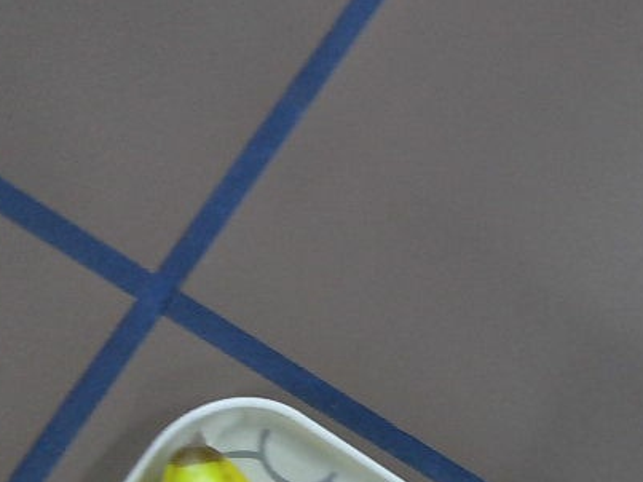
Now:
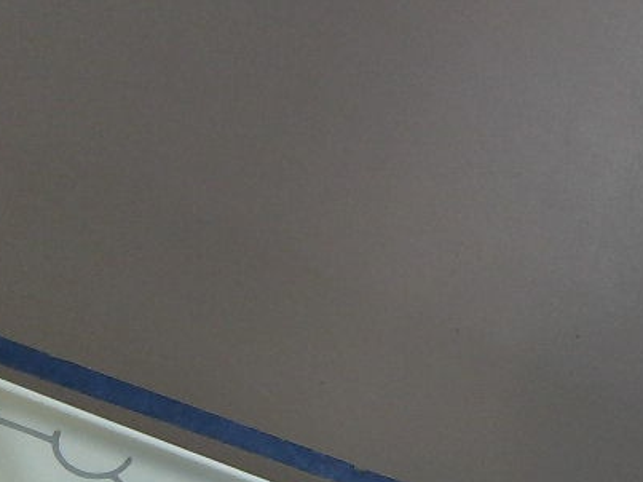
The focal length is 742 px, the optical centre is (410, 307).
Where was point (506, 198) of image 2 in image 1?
out of view
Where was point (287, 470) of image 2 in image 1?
out of view
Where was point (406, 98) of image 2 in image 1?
out of view
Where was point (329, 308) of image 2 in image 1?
out of view
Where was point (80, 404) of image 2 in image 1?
out of view
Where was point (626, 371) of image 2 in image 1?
out of view
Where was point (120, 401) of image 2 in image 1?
out of view
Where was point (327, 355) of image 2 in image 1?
out of view
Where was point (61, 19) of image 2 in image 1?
[463, 68]
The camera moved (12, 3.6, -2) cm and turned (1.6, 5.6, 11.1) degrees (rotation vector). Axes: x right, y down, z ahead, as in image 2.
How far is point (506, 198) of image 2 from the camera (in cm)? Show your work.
Match in image 1: out of view, so can't triangulate
Depth by eye ≈ 37.6 cm
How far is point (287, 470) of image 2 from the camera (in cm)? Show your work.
Match in image 1: out of view, so can't triangulate
Depth by eye ≈ 32.6 cm
